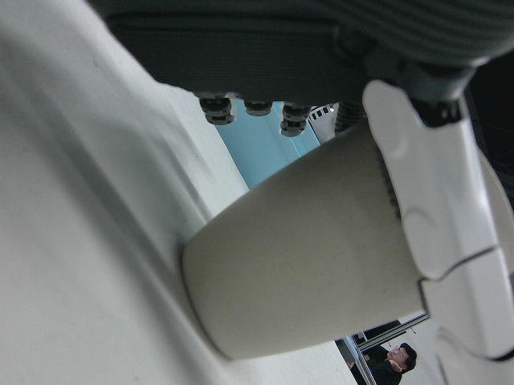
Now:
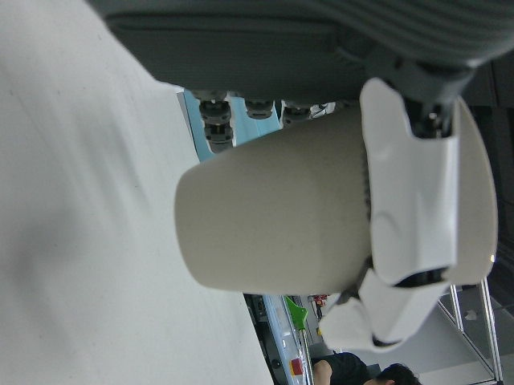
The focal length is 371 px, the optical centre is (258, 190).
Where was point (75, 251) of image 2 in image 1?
[198, 220]
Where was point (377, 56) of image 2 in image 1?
on the gripper
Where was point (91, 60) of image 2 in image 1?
hidden
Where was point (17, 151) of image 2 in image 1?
[131, 122]
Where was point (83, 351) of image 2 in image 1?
hidden
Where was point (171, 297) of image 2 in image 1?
hidden
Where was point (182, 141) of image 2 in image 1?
hidden
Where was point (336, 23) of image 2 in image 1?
on the gripper
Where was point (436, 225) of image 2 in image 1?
moved
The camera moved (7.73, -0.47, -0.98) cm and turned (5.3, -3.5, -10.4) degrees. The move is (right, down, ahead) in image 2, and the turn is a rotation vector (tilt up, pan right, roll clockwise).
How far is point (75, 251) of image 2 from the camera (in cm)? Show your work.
In image 1: (198, 220)
Lens distortion: small
With the camera's turn undone = (198, 220) rotated by (-5.3, 3.5, 10.4) degrees = (213, 245)
Parallax in x = 213 - 75 = 138 px
Pixels from centre = 213 - 258 = -45 px
Depth = (focal length * move right - pixels from centre * move ahead) / parallax = (371 * 7.73 - (-45) * (-0.98)) / 138 = (2867.83 - 44.1) / 138 = 2823.73 / 138 = 20.5 cm
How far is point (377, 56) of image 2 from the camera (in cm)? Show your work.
In image 1: it moves with the camera, so can't triangulate
Depth ~ 7.4 cm
